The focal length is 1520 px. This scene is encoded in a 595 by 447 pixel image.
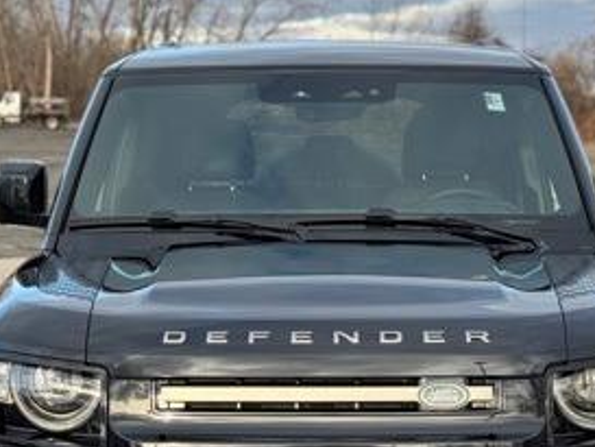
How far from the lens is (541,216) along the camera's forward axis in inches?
178

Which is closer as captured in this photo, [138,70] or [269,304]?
[269,304]

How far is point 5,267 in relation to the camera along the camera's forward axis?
16.3 meters

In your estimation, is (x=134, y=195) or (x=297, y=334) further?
(x=134, y=195)

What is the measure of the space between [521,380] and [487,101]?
183 cm

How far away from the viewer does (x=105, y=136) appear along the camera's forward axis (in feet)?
15.9

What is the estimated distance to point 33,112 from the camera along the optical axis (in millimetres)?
74163

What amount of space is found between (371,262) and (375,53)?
151 centimetres

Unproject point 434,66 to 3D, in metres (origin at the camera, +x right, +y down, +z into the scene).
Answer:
(0.45, -0.51, 5.01)

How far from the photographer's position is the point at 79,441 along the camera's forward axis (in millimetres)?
3312

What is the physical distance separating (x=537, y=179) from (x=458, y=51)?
0.77 meters

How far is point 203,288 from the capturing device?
366 cm

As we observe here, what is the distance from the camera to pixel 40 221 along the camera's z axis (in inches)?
197

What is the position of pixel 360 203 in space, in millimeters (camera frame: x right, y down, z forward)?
(190, -58, 4558)

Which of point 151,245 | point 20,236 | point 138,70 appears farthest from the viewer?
point 20,236

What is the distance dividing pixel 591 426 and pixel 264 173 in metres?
1.67

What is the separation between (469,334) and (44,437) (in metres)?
0.97

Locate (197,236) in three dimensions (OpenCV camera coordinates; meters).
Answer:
(-0.28, 0.04, 4.28)

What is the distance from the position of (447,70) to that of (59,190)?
1327 millimetres

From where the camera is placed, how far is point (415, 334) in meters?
3.33

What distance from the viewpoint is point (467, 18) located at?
230ft

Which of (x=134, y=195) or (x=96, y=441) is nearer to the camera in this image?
(x=96, y=441)

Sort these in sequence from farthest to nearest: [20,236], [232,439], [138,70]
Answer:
[20,236]
[138,70]
[232,439]
